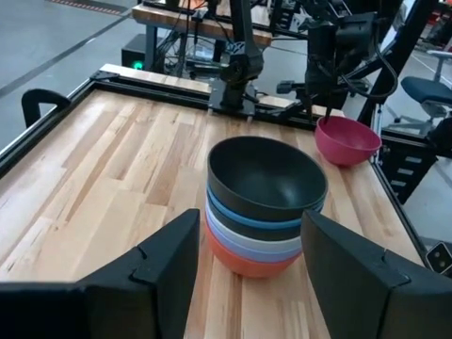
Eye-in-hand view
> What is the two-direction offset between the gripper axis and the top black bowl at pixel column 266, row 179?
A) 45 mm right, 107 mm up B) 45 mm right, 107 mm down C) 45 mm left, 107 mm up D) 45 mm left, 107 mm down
B) 45 mm right, 107 mm down
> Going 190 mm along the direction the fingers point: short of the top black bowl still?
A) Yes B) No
A) Yes
